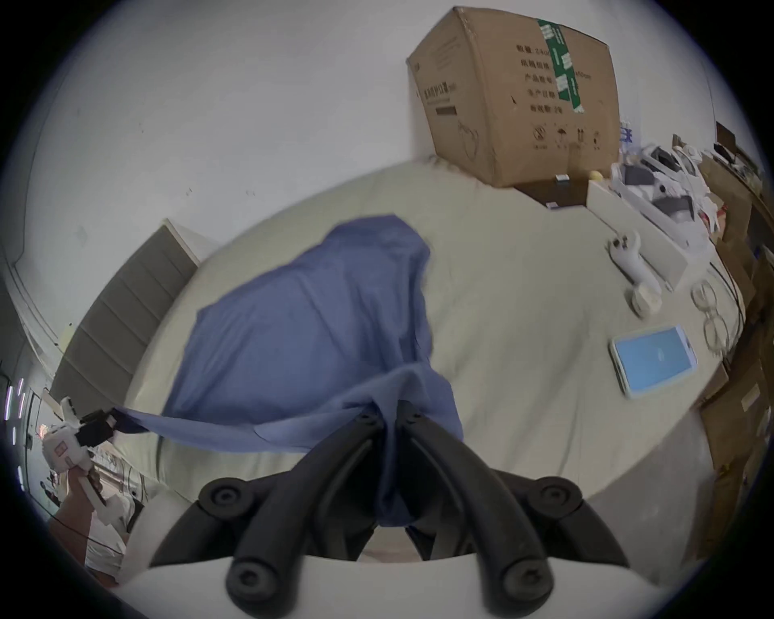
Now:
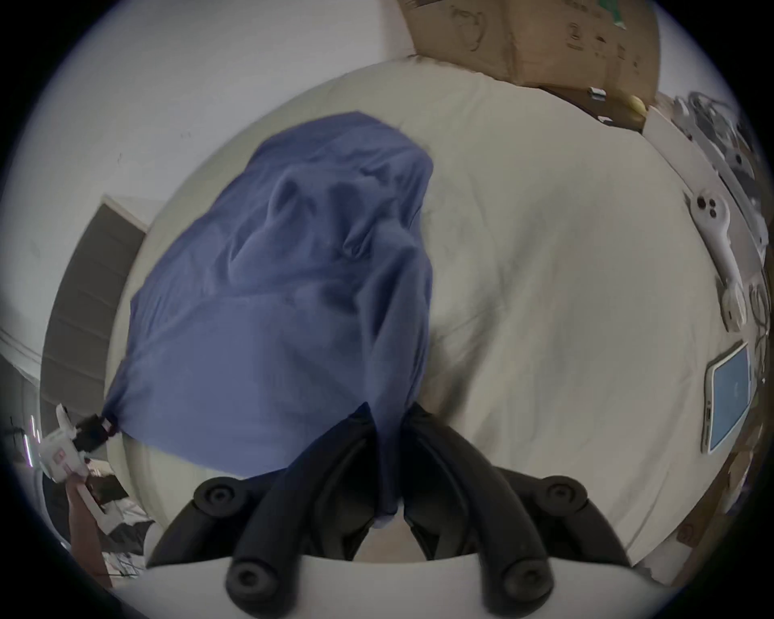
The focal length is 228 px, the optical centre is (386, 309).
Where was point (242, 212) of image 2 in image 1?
[318, 269]
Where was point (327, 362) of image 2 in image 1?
[368, 337]
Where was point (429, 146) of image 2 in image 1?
[430, 240]
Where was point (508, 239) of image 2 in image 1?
[458, 289]
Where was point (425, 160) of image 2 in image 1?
[426, 251]
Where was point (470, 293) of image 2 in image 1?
[436, 312]
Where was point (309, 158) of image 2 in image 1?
[361, 245]
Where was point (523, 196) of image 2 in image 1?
[472, 268]
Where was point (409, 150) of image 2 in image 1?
[418, 244]
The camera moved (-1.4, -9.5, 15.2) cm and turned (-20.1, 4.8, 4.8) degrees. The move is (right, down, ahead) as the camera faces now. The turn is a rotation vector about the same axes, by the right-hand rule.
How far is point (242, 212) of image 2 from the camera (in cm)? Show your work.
In image 1: (318, 269)
Lens distortion: too large to triangulate
Estimated depth ≈ 20.6 cm
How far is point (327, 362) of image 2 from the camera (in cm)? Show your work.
In image 1: (368, 337)
Lens distortion: small
With the camera's turn undone = (368, 337) rotated by (20.1, -4.8, -4.8) degrees = (347, 258)
Disparity in y = 258 - 362 = -104 px
Pixels from centre = 258 - 309 = -51 px
Depth = (focal length * move down - pixels from centre * move ahead) / disparity = (228 * (-9.5) - (-51) * 15.2) / (-104) = (-2166 - (-775.2)) / (-104) = -1390.8 / (-104) = 13.4 cm
